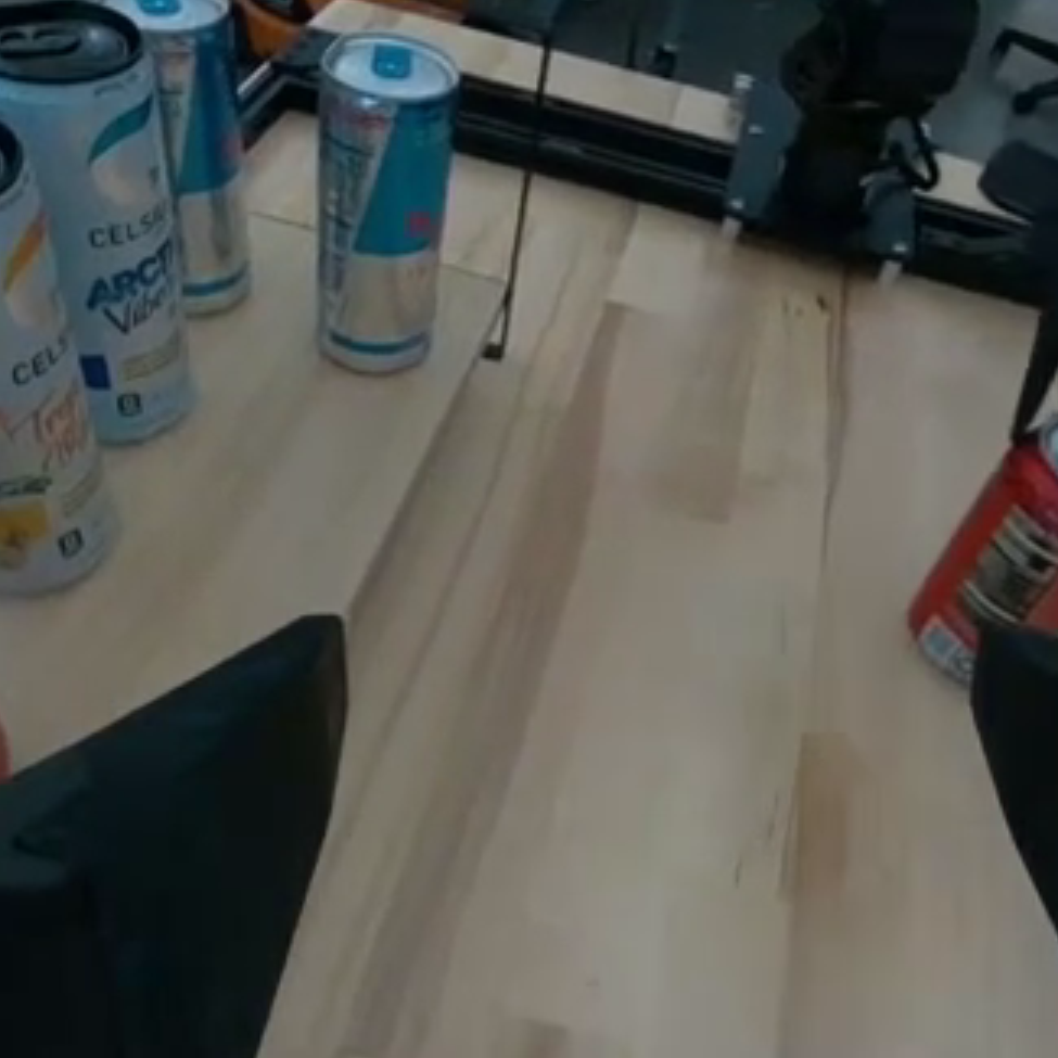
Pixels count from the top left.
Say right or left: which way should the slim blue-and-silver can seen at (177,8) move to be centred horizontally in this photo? right
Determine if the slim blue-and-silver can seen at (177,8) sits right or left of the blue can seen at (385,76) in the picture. left
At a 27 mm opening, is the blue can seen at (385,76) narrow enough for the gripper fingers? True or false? False
